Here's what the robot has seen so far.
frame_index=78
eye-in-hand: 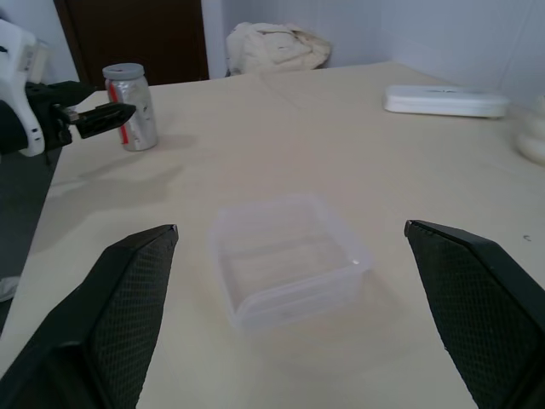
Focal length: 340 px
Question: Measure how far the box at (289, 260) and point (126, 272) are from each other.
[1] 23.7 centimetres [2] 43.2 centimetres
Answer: 1

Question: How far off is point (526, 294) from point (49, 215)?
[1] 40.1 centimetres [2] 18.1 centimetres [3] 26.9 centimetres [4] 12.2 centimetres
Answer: 1

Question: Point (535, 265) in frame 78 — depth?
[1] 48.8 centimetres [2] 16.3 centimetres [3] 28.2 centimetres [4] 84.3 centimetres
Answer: 3

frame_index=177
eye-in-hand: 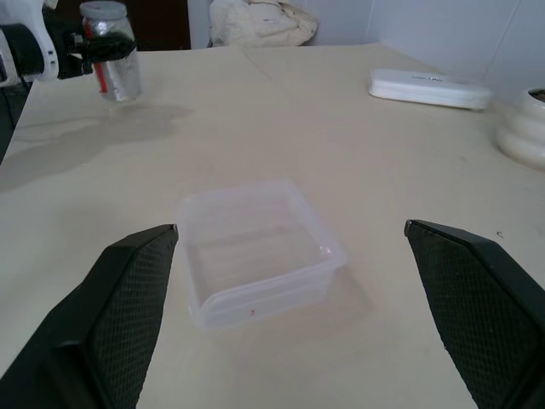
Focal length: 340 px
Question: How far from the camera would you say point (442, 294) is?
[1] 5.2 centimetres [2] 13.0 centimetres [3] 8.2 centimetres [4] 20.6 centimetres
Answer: 3

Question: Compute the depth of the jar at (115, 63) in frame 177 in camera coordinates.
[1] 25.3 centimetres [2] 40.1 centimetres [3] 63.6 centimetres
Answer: 2

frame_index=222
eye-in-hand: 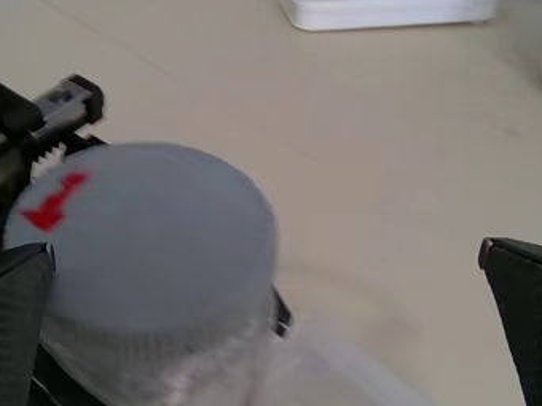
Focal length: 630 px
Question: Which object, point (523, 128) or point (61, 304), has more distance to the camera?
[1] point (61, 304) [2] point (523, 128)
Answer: 2

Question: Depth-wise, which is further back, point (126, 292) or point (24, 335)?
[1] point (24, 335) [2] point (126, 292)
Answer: 2

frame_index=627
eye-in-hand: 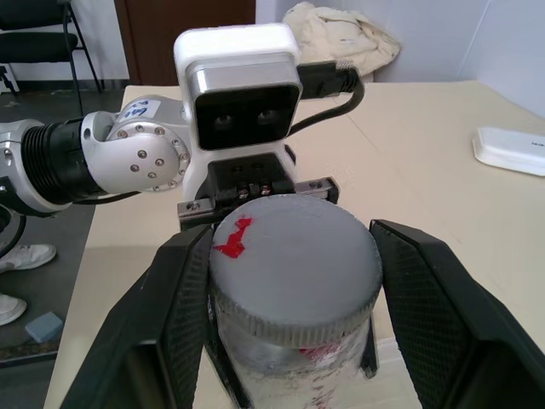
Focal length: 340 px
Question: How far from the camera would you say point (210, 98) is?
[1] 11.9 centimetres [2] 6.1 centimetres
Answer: 1

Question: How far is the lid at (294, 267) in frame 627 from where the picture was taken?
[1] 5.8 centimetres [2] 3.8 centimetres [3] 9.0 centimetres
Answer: 3

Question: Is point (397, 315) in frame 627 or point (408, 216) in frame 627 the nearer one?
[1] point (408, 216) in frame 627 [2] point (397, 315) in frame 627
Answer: 2

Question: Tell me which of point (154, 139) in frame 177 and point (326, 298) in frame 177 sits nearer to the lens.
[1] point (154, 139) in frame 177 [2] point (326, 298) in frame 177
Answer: 2

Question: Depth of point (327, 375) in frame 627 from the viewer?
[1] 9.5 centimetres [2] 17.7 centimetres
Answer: 1

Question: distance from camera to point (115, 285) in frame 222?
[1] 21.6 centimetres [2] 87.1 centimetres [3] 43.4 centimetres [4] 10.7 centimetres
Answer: 4

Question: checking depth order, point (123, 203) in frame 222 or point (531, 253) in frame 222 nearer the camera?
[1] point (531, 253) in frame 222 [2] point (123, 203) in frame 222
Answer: 1

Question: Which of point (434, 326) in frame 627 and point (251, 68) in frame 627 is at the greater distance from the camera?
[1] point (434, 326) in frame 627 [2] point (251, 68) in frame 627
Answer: 2

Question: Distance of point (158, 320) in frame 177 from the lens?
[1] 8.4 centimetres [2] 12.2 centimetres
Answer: 1

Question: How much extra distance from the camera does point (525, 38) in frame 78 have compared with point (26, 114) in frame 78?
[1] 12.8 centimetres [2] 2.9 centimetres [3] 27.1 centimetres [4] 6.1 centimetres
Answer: 3

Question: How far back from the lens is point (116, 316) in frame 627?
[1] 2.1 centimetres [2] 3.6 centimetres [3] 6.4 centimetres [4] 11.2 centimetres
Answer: 3

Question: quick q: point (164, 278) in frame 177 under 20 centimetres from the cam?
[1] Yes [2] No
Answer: 1

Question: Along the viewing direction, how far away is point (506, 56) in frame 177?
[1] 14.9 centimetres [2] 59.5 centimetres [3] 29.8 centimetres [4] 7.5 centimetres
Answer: 2

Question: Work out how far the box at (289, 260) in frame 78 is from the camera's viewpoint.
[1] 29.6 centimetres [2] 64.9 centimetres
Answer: 1

